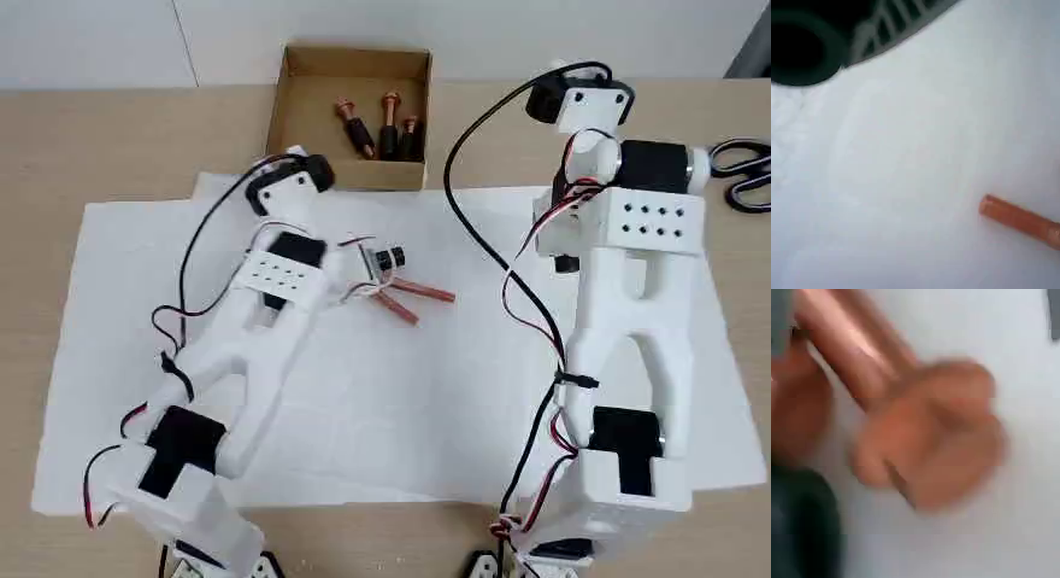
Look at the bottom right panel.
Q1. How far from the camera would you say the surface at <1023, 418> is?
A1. I'd say 16.6 cm.

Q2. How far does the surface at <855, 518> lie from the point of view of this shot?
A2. It's about 16.0 cm away.

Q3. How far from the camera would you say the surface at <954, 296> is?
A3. About 15.0 cm from the camera.

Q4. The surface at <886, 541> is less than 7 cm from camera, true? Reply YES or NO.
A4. NO

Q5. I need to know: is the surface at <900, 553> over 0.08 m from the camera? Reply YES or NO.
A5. YES

